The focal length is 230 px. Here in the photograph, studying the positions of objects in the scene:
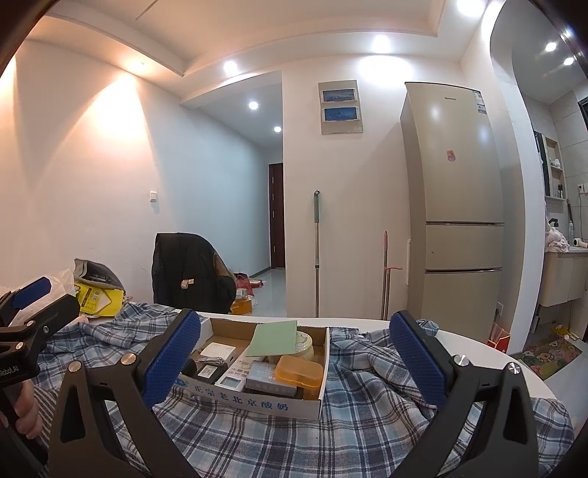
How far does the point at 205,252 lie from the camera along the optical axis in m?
1.499

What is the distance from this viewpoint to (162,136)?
73.49 inches

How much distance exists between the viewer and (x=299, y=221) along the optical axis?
171.0 cm

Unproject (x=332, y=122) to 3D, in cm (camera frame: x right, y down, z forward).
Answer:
(31.1, -95.5, 155.9)

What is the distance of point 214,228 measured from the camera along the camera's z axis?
2882 mm

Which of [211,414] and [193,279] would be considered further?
[193,279]

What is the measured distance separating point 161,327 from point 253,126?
3404 millimetres

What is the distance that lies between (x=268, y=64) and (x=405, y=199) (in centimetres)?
173.3

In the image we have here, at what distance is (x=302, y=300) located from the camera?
173.7cm

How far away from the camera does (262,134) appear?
11.548ft

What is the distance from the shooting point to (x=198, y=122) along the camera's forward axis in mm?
2380

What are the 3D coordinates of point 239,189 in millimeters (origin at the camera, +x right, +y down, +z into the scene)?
(-861, -892, 3475)

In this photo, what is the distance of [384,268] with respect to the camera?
51.68 inches

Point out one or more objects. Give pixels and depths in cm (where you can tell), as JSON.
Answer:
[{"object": "black jacket", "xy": [191, 279], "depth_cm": 143.4}, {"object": "tape roll", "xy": [304, 342], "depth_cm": 32.2}, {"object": "mop", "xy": [317, 260], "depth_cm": 166.3}, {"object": "green card", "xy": [274, 338], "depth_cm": 32.4}, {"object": "round white table", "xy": [476, 346]}, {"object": "orange case", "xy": [298, 371], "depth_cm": 24.9}]

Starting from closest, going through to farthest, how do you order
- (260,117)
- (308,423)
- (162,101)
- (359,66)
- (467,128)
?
(308,423), (467,128), (359,66), (162,101), (260,117)

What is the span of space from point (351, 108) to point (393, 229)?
3.241ft

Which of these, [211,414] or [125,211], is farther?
[125,211]

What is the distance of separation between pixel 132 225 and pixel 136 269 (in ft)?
1.328
